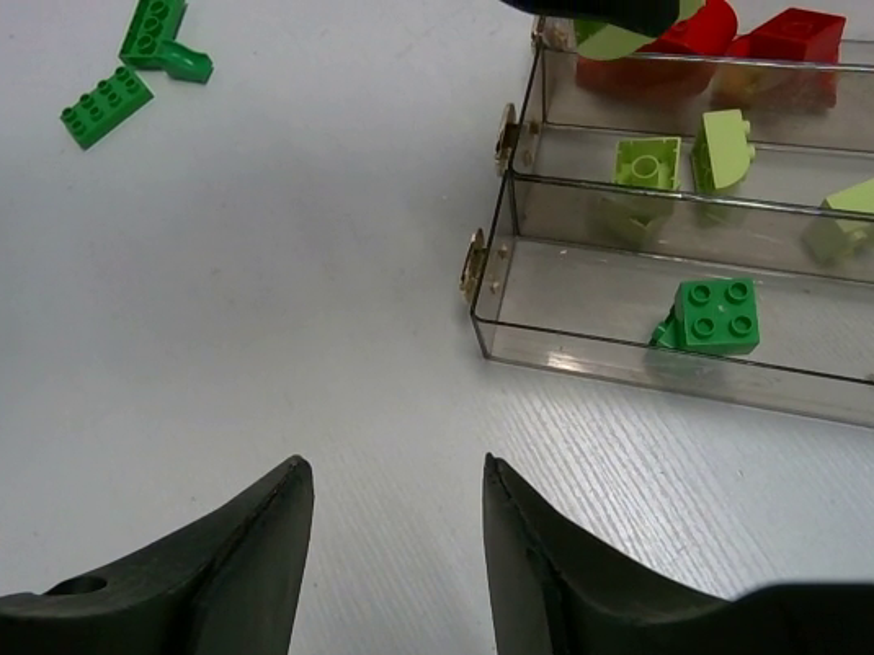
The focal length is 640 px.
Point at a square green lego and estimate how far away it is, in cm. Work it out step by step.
Location: (714, 311)
Edges: (677, 320), (757, 315)
Apparent size = √((757 − 677)² + (320 − 315)²) = 80 px
Actual size ≈ 3.4 cm
Depth = focal length × actual size ÷ apparent size = 640 × 3.4 ÷ 80 = 27.2 cm
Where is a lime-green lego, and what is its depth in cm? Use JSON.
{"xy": [832, 237], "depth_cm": 30.1}
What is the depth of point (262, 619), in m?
0.105
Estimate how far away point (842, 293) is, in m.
0.334
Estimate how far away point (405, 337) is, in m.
0.372
